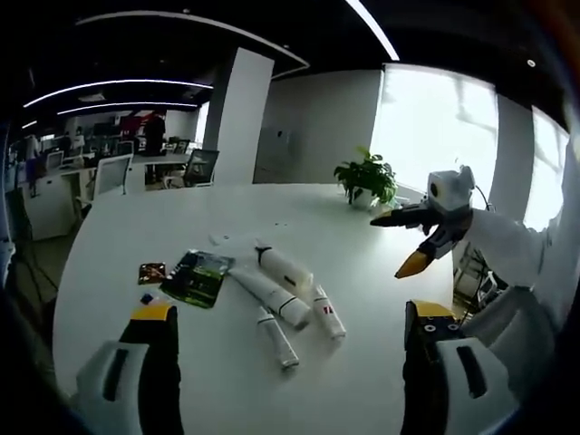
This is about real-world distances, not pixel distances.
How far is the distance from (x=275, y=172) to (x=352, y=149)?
5.606ft

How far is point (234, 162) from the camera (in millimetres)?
2866

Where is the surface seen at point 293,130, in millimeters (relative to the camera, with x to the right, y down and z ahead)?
(-7, -1638, 3317)

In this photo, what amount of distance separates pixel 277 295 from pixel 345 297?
0.485ft

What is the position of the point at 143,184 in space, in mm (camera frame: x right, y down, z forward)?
(-1763, -392, 1718)

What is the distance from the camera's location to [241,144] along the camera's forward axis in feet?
9.214

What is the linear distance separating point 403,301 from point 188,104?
6.914m

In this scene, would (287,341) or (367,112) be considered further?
(367,112)

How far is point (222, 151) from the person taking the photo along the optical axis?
2.644 m

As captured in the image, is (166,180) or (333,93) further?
(333,93)

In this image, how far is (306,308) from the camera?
28.7cm

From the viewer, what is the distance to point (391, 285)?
0.411 metres

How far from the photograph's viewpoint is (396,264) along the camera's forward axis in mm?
523

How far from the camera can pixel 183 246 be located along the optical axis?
0.424m

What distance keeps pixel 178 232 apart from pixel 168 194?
42.3cm

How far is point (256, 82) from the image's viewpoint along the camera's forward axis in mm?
2463

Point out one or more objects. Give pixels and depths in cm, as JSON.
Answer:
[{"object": "black-capped bottle", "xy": [283, 269], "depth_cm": 37.4}, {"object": "green sachet", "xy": [198, 277], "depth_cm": 33.2}, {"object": "small brown sachet", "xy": [150, 272], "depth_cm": 30.2}, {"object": "thin tube", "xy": [276, 337], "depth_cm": 22.5}, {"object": "white round table", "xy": [181, 227], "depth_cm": 51.2}, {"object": "thick tube", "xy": [268, 298], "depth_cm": 30.5}]

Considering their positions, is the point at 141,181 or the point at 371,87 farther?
the point at 371,87
